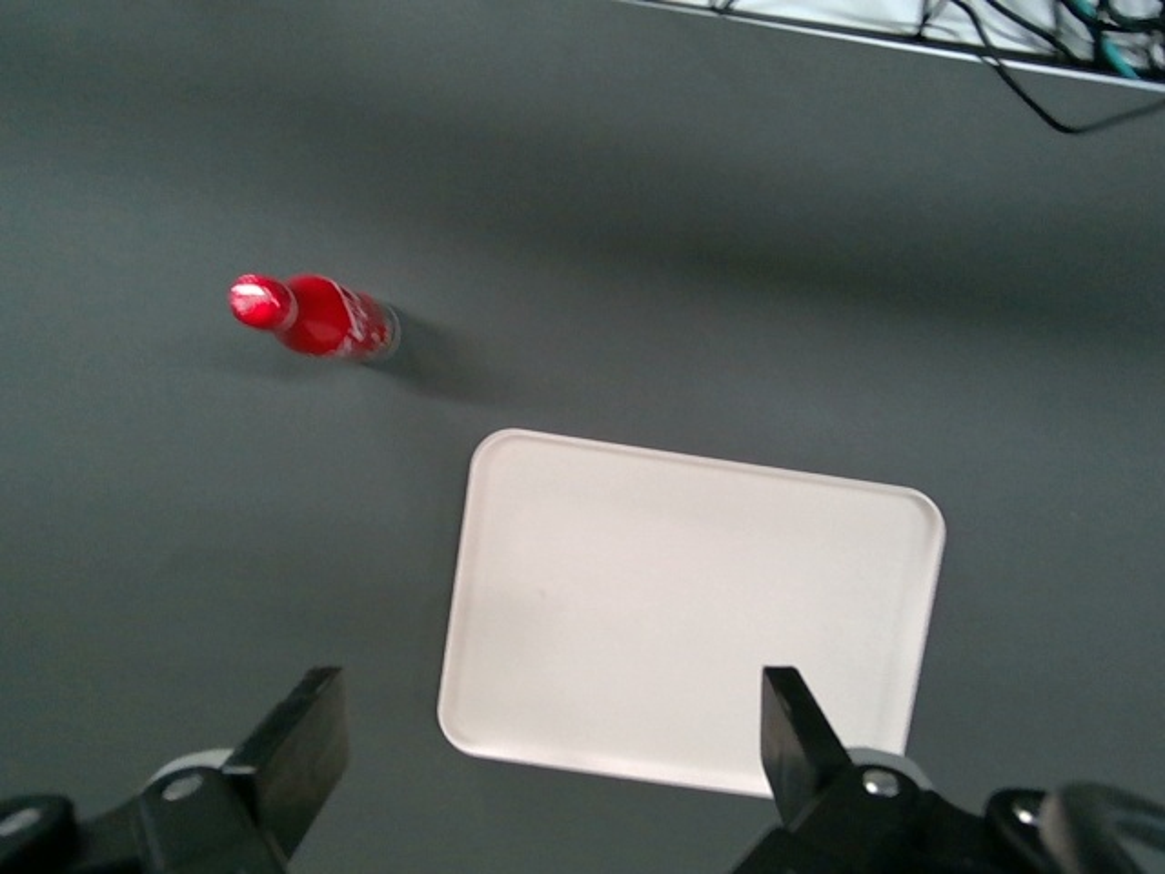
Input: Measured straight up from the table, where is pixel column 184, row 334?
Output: about 0.0 centimeters
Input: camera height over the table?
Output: about 55.9 centimeters
